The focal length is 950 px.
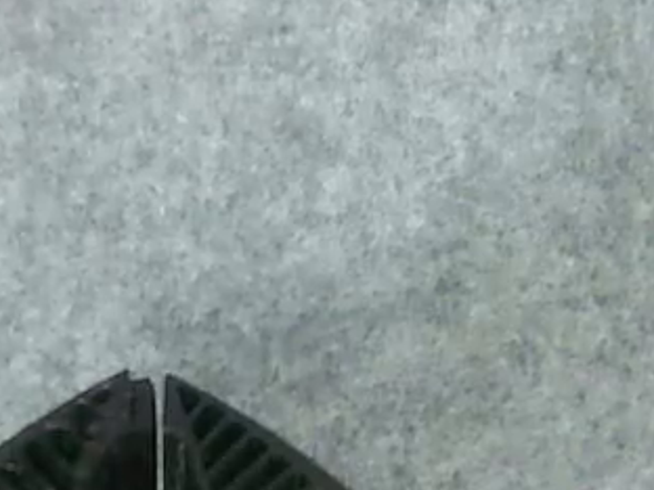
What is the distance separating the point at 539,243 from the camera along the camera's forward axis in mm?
144

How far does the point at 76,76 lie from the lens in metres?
0.14

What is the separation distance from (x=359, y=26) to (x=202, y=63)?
0.02 meters

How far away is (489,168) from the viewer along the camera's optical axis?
14.4 cm

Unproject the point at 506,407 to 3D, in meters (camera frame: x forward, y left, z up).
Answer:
(0.141, -0.026, -0.023)

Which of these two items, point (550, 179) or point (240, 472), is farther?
point (550, 179)

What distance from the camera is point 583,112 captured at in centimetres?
14.7

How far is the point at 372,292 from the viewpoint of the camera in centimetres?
13.9

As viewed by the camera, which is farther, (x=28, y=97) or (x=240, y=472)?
(x=28, y=97)

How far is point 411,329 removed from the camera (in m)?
0.14

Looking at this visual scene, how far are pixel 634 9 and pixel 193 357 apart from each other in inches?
3.28

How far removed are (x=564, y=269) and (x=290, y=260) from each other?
0.132 ft

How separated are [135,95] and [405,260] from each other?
0.151 feet

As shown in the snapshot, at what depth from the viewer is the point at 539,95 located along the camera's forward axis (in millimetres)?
146

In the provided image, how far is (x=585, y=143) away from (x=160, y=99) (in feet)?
0.21

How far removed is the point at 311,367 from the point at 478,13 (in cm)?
5.8

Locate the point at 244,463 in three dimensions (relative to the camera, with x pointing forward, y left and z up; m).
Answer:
(0.111, 0.010, -0.026)

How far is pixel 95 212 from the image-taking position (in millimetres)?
134

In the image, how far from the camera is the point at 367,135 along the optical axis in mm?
142

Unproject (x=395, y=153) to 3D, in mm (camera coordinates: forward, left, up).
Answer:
(142, -10, 13)

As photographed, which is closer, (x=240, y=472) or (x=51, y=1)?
(x=240, y=472)
